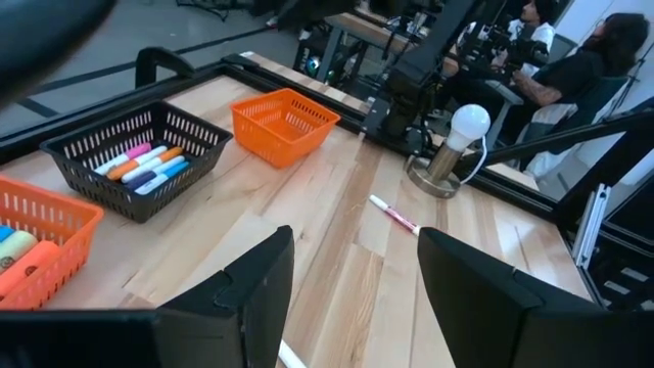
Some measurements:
<question>Poking the black basket at (159, 124) so it moves toward the image's vertical centre line: left or right side?</question>
<answer>left</answer>
<question>To back away from the black basket at (159, 124), should the gripper move toward the left or right side of the image?</question>
<answer>right</answer>
<question>Is it true that the white bulb lamp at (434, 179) is anywhere but the left half of the image?</question>
<answer>yes</answer>
